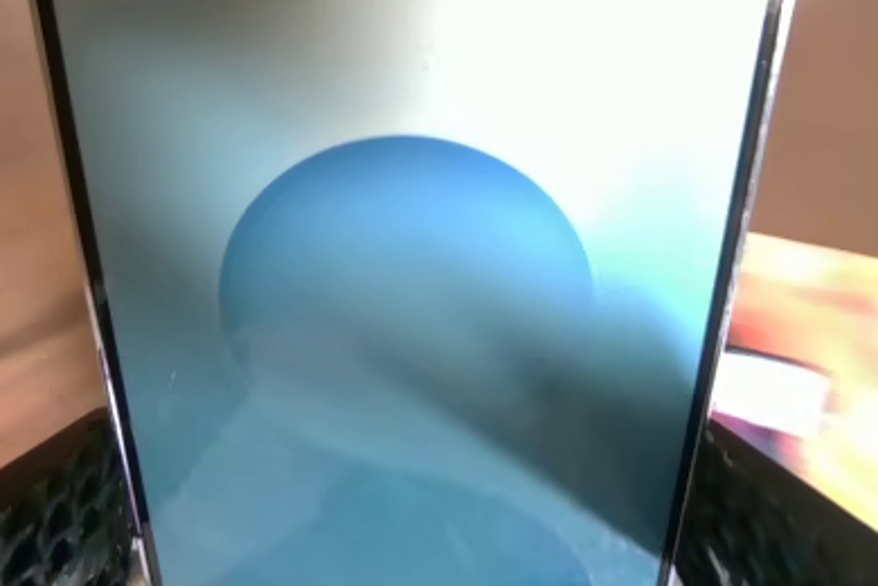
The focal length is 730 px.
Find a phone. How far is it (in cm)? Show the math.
Location: (410, 52)
Edge pixels: (77, 217), (746, 217)
Size in pixels = 746 - 77 = 669 px
True size ≈ 7.2 cm
Depth = focal length * true size / size in pixels = 730 * 7.2 / 669 = 7.9 cm
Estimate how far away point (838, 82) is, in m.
0.752
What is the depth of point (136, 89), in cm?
7.4
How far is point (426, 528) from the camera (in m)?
0.094
